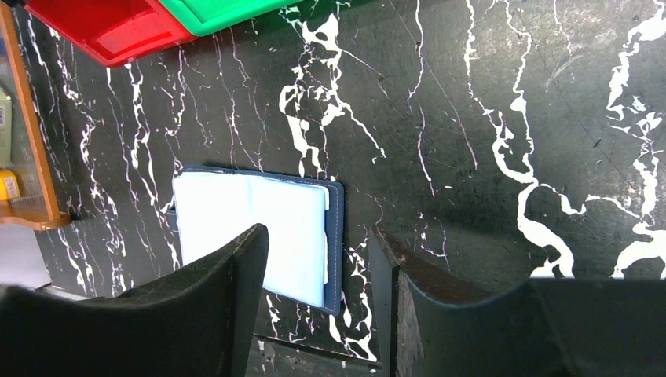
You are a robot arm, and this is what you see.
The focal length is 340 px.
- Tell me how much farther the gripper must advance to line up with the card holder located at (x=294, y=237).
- 5.8 cm
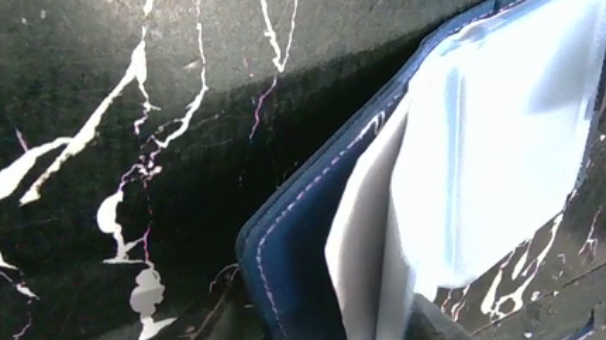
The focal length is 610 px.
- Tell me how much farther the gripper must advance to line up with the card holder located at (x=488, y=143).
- 5.1 cm
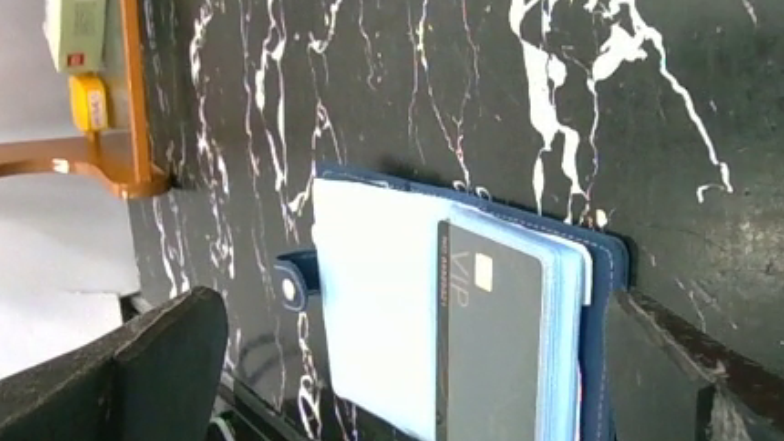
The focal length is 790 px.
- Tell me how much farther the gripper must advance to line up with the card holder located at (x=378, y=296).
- 8.6 cm
